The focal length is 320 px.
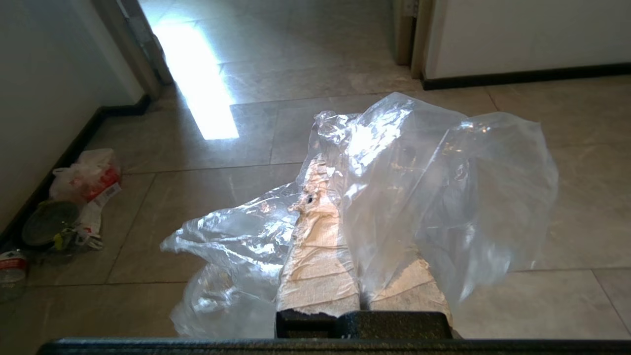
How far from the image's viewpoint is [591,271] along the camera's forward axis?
738mm

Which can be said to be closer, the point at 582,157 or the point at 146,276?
the point at 146,276

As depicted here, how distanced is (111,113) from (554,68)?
183.0cm

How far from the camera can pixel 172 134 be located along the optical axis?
126.0 centimetres

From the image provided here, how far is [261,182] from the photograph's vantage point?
104.1 centimetres

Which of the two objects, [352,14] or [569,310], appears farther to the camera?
[352,14]

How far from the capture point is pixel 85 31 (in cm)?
113.4

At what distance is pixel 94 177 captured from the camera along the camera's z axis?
39.87 inches

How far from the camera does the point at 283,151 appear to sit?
112.5 cm

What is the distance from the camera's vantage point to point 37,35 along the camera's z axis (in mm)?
1093

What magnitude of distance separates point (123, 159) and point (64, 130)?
24.5cm

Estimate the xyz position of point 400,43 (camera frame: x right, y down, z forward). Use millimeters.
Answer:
(359, -579, 1357)

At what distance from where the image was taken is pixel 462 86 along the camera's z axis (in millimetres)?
1265

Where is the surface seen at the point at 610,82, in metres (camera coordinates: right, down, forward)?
(1.121, -0.367, 1.199)

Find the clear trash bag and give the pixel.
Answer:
(419,188)

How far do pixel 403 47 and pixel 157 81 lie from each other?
1.131m

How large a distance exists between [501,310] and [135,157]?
125.1cm

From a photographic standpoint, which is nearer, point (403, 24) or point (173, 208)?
point (173, 208)
